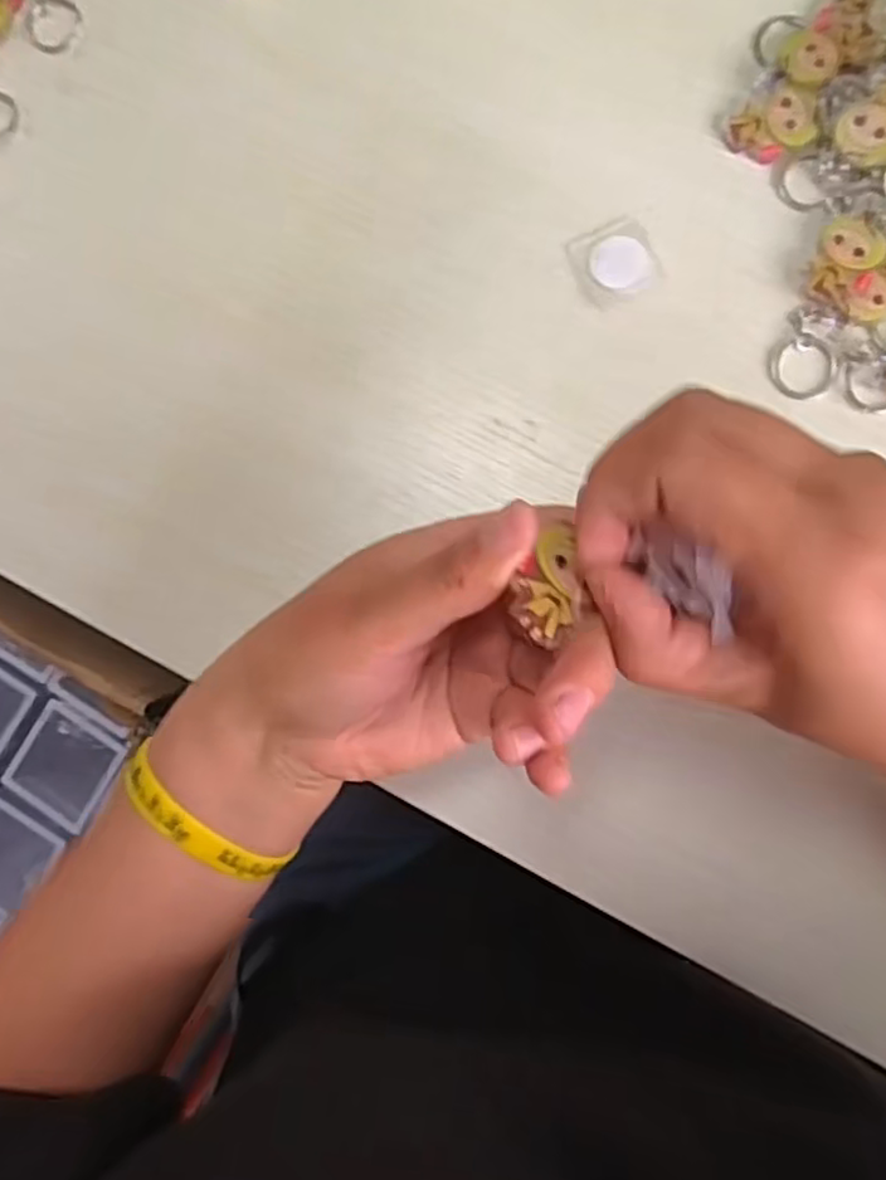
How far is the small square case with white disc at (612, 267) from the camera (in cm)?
33.4
